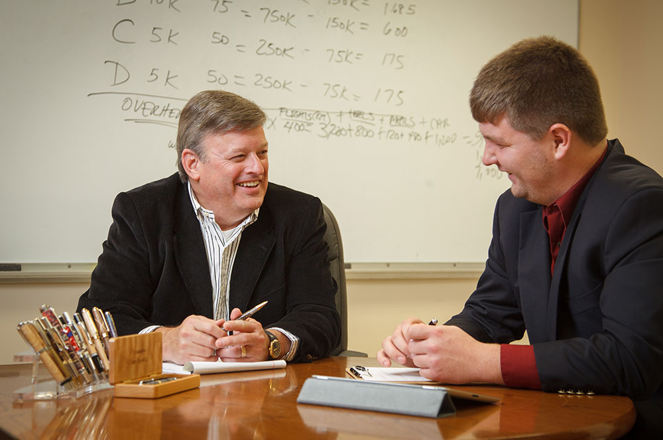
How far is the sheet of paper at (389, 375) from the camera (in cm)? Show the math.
Edges: (348, 370), (430, 380)
True span across the line of sight: about 18.4 cm
Apparent span = sqrt((430 - 348)^2 + (380 - 370)^2) = 83 px
Focal length: about 630 px
Depth = focal length * true span / apparent span = 630 * 18.4 / 83 = 139.7 cm
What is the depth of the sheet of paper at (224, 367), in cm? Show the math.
Edges: (162, 369), (286, 366)
True span across the line of sight: about 28.9 cm
Apparent span = sqrt((286 - 162)^2 + (369 - 366)^2) = 124 px
Depth = focal length * true span / apparent span = 630 * 28.9 / 124 = 146.8 cm
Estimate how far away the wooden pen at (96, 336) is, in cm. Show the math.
Edges: (84, 308), (108, 371)
True span across the line of sight: about 13.3 cm
Apparent span = sqrt((108 - 84)^2 + (371 - 308)^2) = 67 px
Depth = focal length * true span / apparent span = 630 * 13.3 / 67 = 125.1 cm
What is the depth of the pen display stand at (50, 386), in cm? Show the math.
Edges: (16, 389), (109, 389)
True span across the line of sight: about 17.7 cm
Apparent span = 109 - 16 = 93 px
Depth = focal length * true span / apparent span = 630 * 17.7 / 93 = 119.9 cm
